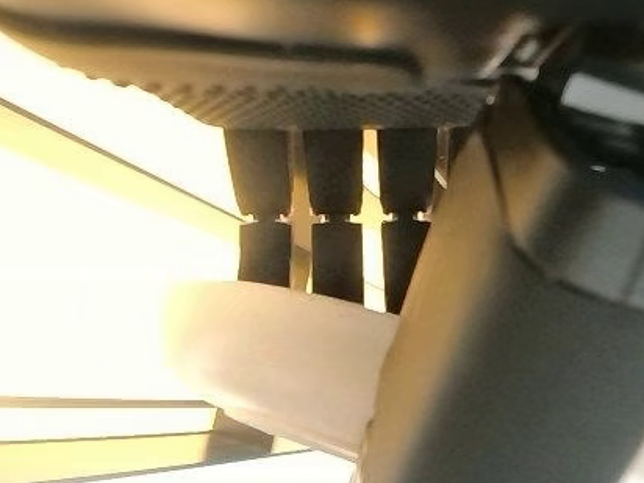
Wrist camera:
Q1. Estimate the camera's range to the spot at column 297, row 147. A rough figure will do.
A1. About 12 centimeters

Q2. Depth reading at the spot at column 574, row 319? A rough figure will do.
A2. About 5 centimeters

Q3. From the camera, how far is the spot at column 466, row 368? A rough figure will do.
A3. About 6 centimeters

